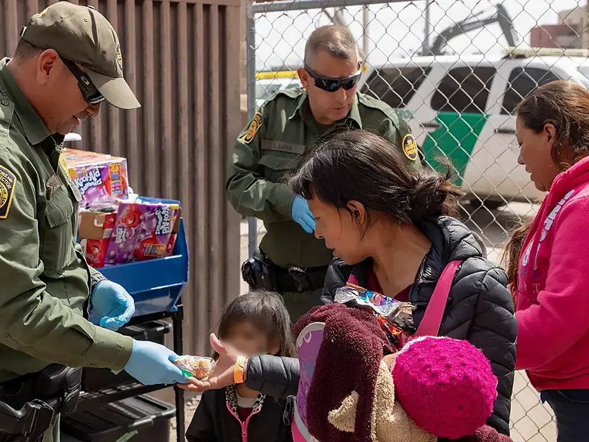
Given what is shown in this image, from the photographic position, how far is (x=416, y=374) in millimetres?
1509

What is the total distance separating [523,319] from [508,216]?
256 inches

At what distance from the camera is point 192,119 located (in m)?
4.49

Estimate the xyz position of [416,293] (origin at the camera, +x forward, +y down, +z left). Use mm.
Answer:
(1942, 171, -285)

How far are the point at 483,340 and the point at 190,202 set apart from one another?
285cm

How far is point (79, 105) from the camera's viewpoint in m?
2.30

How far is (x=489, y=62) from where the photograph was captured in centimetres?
865

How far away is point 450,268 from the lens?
75.1 inches

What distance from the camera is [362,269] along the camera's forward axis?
210cm

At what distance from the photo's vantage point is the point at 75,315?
2245 mm

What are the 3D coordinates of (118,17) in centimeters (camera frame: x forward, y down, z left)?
(415, -104, 90)

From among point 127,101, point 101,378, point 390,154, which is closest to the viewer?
point 390,154

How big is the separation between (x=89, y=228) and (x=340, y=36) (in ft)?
4.36

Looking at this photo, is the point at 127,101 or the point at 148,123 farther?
the point at 148,123

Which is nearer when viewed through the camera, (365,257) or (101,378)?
(365,257)

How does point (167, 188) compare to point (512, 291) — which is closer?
point (512, 291)

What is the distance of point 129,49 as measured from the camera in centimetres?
415

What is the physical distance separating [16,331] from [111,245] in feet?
3.83

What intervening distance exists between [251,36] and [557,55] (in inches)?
231

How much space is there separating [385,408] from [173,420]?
10.8ft

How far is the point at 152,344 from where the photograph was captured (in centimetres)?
242

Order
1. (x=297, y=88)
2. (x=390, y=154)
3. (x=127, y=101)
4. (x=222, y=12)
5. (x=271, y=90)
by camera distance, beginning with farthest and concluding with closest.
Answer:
(x=271, y=90) > (x=222, y=12) > (x=297, y=88) > (x=127, y=101) > (x=390, y=154)

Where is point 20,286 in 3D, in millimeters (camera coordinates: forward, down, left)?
(2077, 167, 702)
